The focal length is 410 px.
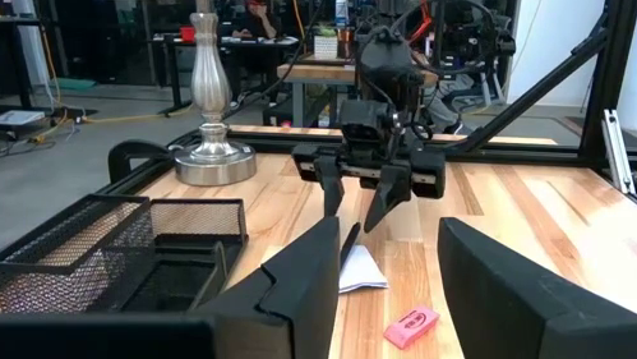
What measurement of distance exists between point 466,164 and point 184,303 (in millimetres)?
554

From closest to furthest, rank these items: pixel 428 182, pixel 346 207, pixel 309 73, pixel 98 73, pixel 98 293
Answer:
pixel 98 293, pixel 428 182, pixel 346 207, pixel 309 73, pixel 98 73

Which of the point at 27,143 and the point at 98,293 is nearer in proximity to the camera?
the point at 98,293

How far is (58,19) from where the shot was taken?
5145mm

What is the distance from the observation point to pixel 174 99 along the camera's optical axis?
5.305m

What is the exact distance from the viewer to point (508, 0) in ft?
13.171

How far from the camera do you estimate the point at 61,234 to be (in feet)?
1.190

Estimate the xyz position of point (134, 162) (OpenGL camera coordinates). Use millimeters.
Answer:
(-314, 29, -739)

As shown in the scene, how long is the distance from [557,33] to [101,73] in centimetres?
538.0

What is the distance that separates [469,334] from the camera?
8.4 cm

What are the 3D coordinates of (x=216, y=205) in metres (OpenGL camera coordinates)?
(-0.112, -0.028, -0.472)

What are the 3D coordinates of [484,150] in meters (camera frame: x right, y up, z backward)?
(0.320, 0.056, -0.770)

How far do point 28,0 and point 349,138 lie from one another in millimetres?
5196

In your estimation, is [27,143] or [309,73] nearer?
[309,73]

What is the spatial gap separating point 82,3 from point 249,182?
5514mm

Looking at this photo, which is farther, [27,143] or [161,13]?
[161,13]

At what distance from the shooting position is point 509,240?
0.480 metres

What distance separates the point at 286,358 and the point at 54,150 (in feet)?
14.310

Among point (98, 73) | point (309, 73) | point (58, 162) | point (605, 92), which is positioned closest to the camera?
point (605, 92)

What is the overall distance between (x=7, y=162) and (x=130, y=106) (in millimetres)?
1877

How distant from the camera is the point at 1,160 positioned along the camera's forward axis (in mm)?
3522

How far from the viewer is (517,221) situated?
1.734ft

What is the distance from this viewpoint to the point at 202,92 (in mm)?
666
